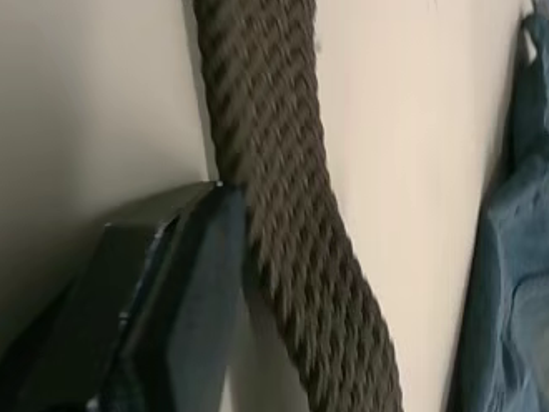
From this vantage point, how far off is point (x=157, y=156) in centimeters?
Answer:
9.1 cm.
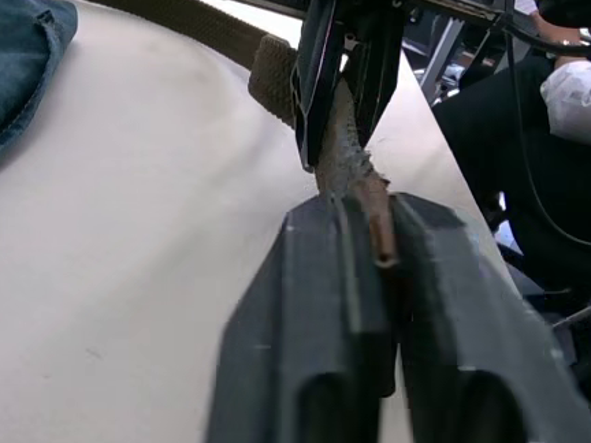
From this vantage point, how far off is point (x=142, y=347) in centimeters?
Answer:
20.3 cm.
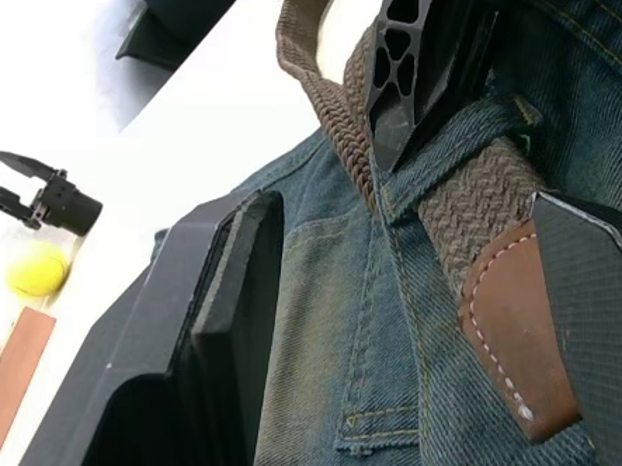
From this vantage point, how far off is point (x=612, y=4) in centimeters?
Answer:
13.4 cm.
